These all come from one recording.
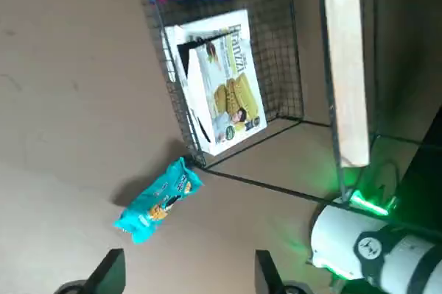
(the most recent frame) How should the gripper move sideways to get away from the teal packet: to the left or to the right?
Right.
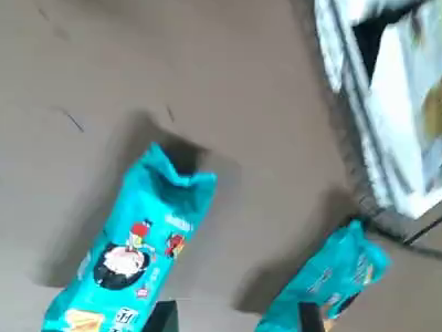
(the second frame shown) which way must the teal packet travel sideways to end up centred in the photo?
Right.
